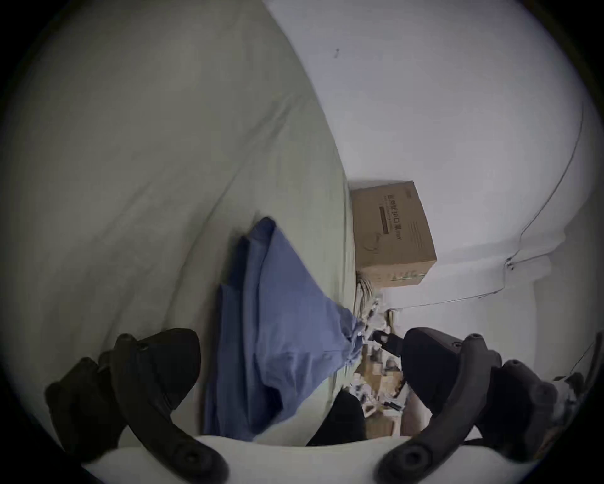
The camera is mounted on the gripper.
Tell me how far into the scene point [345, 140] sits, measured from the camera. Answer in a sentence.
Seen from the camera, point [345, 140] lies at a depth of 0.884 m.
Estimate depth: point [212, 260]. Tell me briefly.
The camera is separated from point [212, 260] by 0.112 m.
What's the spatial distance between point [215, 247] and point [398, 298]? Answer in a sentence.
The direct distance between point [215, 247] and point [398, 298] works out to 3.663 m.
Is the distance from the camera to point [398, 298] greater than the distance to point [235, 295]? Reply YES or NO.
YES.
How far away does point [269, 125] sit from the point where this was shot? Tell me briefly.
From the lens, point [269, 125] is about 0.206 m away.
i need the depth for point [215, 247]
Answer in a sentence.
The distance from the camera to point [215, 247] comes out to 0.115 m.
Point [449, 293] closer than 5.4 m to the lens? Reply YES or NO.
YES.
